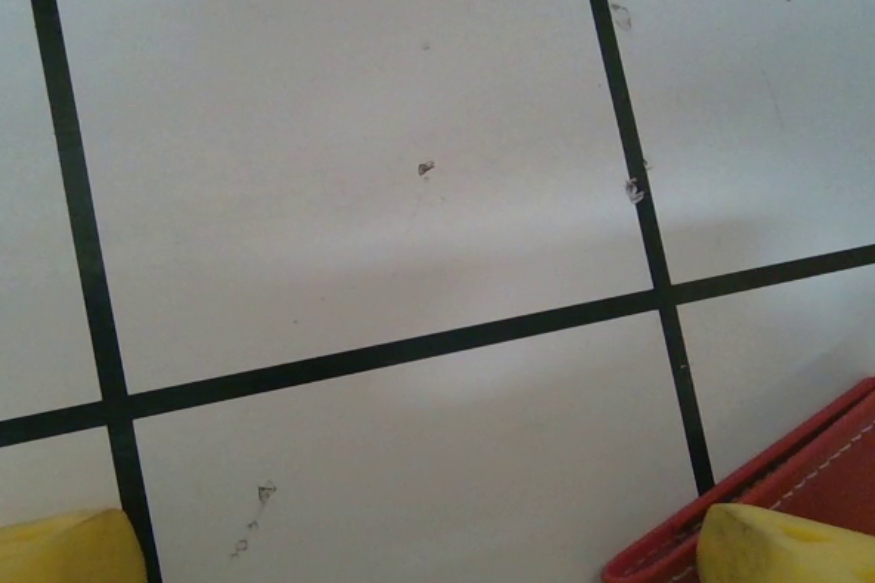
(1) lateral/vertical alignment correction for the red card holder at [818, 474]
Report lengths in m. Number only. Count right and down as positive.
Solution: (0.071, -0.003)
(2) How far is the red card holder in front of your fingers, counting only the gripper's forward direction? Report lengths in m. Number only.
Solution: 0.010
